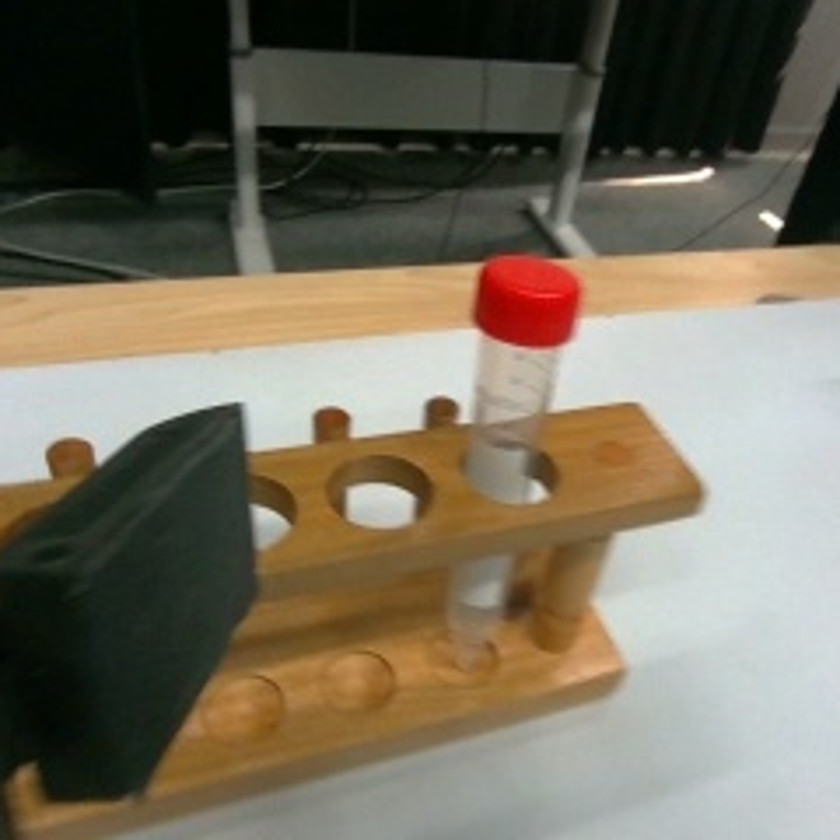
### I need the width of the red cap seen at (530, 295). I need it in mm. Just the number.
19

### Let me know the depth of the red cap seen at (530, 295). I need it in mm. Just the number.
142

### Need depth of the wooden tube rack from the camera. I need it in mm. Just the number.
202

